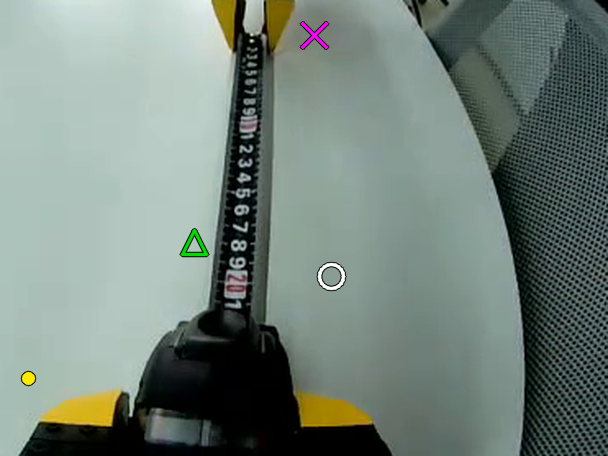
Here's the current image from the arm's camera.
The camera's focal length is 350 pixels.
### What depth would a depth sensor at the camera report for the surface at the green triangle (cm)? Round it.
I'd estimate 18 centimetres.

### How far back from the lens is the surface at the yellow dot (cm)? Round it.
That's 13 centimetres.

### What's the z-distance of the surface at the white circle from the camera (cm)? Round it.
Looks like 18 centimetres.

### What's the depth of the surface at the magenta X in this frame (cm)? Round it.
That's 29 centimetres.

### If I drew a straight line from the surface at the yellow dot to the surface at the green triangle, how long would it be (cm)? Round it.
Straight line: 12 centimetres.

